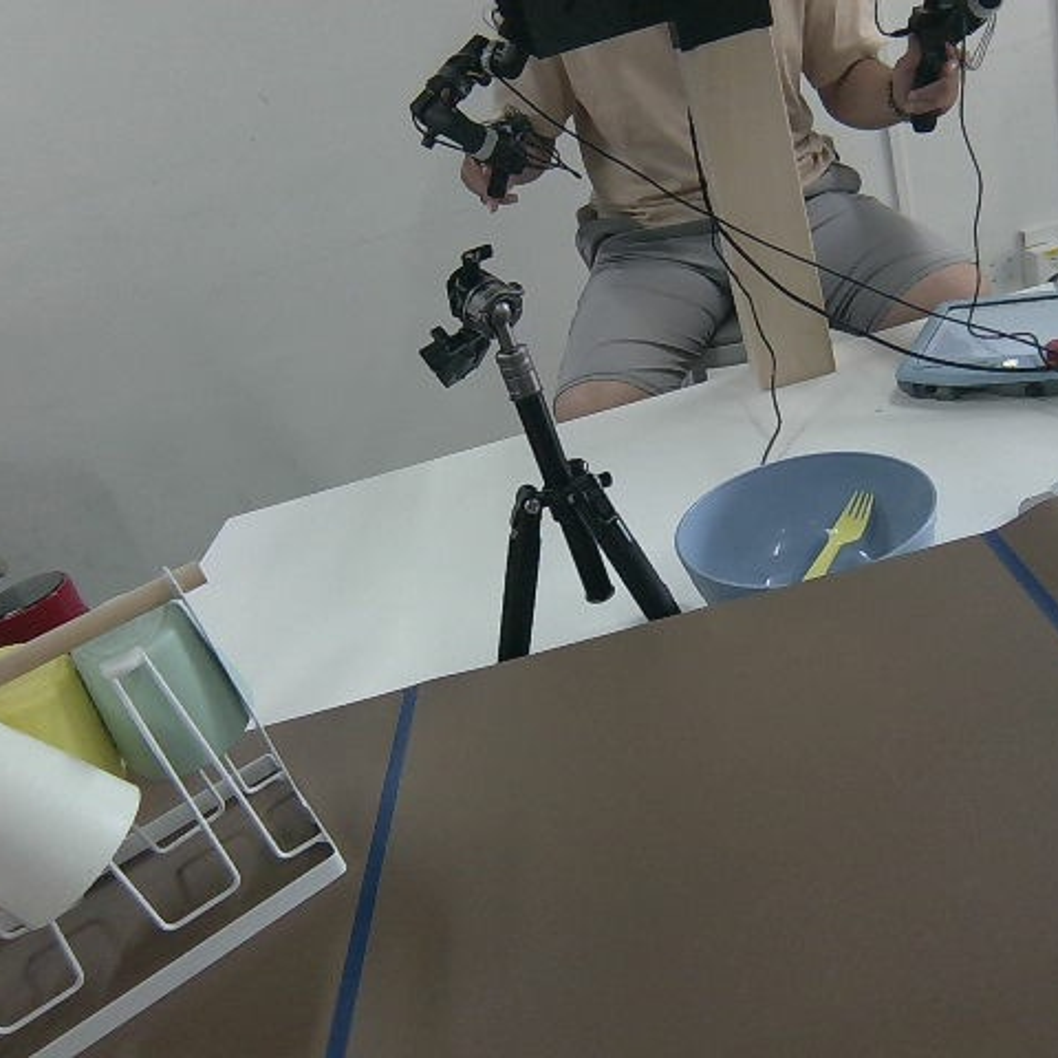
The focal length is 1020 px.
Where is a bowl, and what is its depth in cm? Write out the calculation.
Location: (752, 534)
Edge pixels: (676, 549), (933, 485)
Apparent size = √((933 - 676)² + (549 - 485)²) = 265 px
Actual size ≈ 19.4 cm
Depth = focal length · actual size / apparent size = 1020 · 19.4 / 265 = 74.7 cm
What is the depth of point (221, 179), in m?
2.210
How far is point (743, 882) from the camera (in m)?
0.474
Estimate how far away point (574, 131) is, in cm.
157.8
